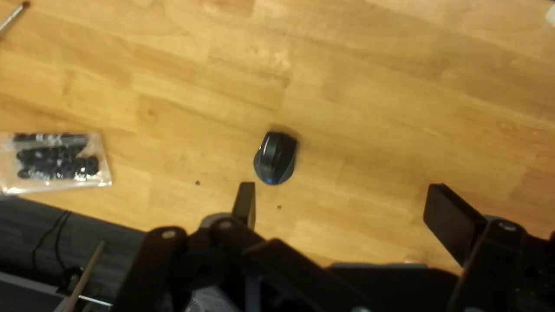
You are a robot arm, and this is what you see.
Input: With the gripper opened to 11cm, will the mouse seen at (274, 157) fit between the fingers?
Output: Yes.
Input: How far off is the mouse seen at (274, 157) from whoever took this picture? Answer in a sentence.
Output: The camera is separated from the mouse seen at (274, 157) by 51.2cm.
